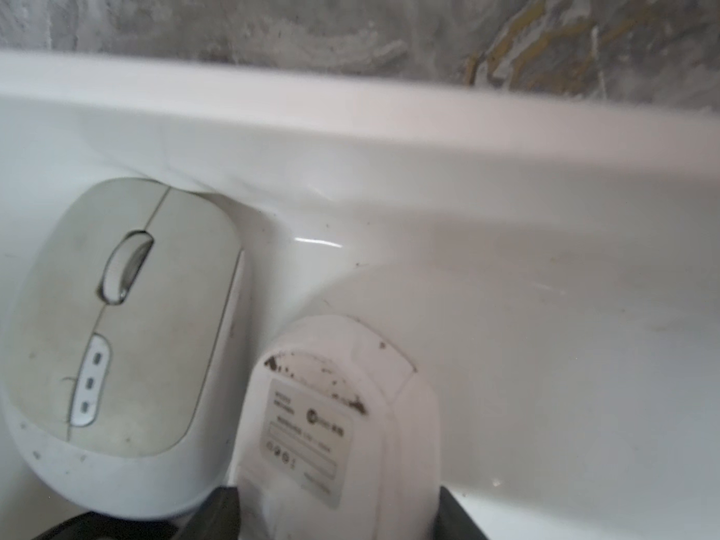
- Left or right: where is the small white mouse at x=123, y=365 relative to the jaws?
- Left, that's it.
